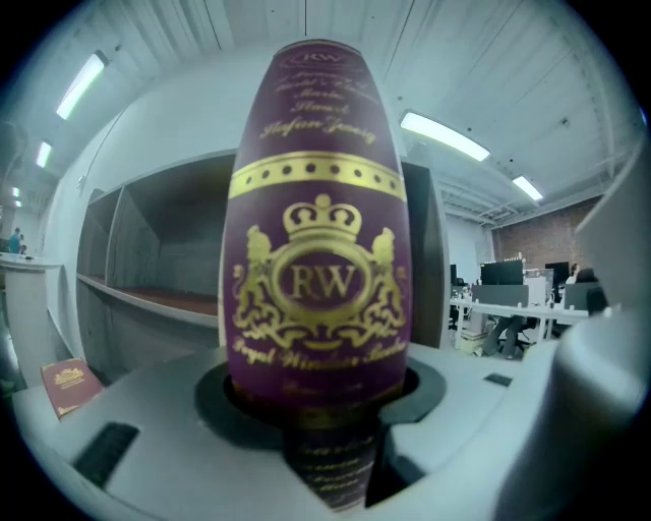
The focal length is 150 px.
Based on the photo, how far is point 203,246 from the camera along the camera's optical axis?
0.27 meters

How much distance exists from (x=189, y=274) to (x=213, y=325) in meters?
0.21

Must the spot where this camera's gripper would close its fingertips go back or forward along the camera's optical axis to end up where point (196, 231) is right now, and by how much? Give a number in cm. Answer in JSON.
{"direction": "forward", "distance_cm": 15.8}

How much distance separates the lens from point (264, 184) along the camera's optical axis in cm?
5.2

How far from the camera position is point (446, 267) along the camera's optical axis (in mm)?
155

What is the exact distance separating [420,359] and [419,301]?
0.508 ft

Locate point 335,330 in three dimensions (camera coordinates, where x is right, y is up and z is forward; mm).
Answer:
(3, -23, 48)

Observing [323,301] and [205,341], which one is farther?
[205,341]

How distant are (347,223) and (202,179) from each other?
277 millimetres

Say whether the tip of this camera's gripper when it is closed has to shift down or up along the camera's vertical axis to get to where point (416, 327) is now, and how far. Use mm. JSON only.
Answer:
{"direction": "down", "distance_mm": 43}

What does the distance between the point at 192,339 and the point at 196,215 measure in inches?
10.71

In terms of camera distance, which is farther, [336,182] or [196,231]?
[196,231]

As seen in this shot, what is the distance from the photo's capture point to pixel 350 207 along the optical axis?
52mm

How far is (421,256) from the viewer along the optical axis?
0.638 feet

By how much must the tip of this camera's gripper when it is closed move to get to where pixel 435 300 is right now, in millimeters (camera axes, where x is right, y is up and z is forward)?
(130, 3, 53)

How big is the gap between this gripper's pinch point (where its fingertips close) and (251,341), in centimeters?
7.4

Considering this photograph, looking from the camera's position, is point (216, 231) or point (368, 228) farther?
point (216, 231)

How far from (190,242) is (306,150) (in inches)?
13.85

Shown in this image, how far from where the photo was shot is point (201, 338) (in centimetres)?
25.4

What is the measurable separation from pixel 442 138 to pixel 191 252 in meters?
1.93

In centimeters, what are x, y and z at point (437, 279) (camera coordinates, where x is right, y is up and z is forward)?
(13.9, -2.3, 16.3)

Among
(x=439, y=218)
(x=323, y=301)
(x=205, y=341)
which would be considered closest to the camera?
(x=323, y=301)

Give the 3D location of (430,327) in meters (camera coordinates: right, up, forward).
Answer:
(0.136, -0.086, 0.165)

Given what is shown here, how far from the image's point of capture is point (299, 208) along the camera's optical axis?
50 millimetres

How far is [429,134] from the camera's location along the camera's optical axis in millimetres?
997

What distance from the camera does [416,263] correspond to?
0.672 ft

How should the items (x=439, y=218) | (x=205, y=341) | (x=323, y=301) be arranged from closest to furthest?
(x=323, y=301) → (x=439, y=218) → (x=205, y=341)
